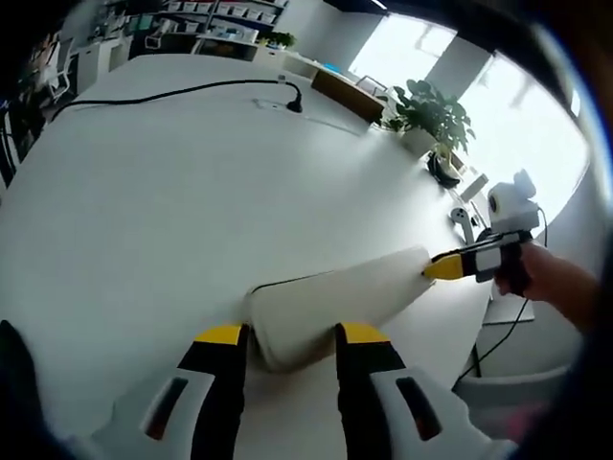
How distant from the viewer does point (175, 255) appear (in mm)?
134

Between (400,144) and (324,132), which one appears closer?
(324,132)

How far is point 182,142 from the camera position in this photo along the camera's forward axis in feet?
0.666

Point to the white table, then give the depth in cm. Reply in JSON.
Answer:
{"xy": [171, 210], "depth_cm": 15.2}

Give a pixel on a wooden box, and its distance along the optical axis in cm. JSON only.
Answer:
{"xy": [351, 97], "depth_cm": 65.1}

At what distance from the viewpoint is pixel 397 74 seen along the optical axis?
227.8 cm

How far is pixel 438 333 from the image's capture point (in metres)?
0.204

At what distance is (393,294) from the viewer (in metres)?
0.146

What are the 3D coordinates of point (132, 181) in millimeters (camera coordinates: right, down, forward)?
(-165, -49, 145)

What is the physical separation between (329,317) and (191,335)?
9.3 cm

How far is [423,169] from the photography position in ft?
2.227

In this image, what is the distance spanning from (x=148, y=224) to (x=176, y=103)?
0.254 meters

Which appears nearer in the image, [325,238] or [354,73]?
[325,238]

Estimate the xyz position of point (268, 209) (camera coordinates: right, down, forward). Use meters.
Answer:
(-0.031, -0.022, 0.201)

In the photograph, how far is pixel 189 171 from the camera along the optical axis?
184 millimetres

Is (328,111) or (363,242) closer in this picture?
(363,242)

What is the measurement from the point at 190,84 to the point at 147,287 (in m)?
0.434

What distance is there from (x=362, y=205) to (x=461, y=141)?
76.1 centimetres

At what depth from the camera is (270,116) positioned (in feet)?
1.097

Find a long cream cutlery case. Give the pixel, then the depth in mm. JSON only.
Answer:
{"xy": [335, 297], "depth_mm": 126}

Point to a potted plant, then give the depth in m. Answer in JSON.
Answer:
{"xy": [437, 110], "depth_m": 0.590}

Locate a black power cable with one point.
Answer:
[171, 93]
